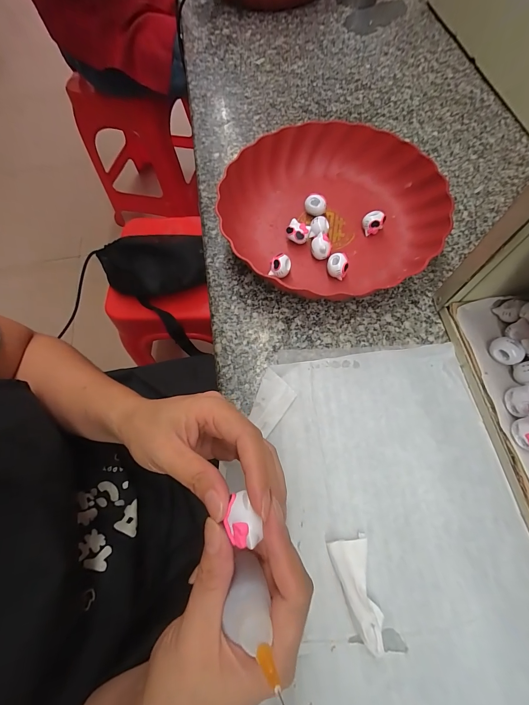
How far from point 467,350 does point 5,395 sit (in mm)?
376

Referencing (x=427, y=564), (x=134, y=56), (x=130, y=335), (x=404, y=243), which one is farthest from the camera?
(x=134, y=56)

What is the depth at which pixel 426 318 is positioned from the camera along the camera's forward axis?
1.035 feet

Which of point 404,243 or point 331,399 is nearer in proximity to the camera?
point 331,399

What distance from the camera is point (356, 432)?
0.27 meters

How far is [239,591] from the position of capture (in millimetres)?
146

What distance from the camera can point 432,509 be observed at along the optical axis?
0.24m

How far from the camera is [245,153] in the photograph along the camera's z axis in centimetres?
36.0

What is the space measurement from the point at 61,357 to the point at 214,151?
1.155 feet

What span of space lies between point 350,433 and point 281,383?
0.246ft

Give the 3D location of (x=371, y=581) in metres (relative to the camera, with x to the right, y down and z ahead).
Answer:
(0.081, 0.173, 0.229)

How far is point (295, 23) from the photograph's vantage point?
1.867 ft

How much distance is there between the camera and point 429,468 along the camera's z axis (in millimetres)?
256

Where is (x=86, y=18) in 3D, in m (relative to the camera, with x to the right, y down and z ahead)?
(-0.454, -0.851, 0.773)

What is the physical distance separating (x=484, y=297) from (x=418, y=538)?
0.725ft

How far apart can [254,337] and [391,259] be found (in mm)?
179

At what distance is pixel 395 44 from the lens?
51.7 centimetres

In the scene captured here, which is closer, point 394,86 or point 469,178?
point 469,178

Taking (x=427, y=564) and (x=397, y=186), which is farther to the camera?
(x=397, y=186)

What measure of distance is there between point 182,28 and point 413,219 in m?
0.62

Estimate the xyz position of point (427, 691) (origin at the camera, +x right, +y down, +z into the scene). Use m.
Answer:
(0.110, 0.229, 0.204)

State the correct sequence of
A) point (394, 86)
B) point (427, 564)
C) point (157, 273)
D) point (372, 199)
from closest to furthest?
point (427, 564) < point (372, 199) < point (394, 86) < point (157, 273)

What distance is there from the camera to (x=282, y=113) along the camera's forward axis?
466 millimetres
